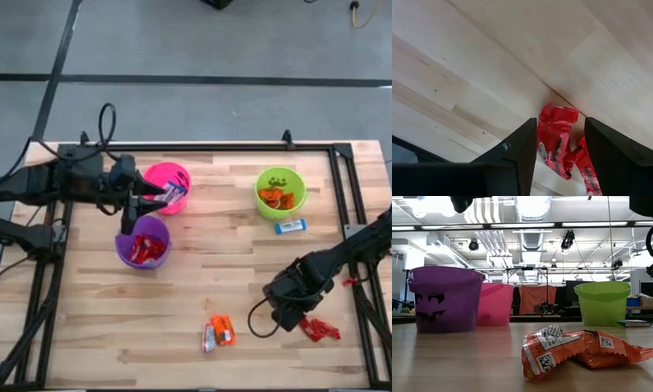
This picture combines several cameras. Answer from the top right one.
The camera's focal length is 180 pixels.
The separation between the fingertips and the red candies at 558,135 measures 0.3 in.
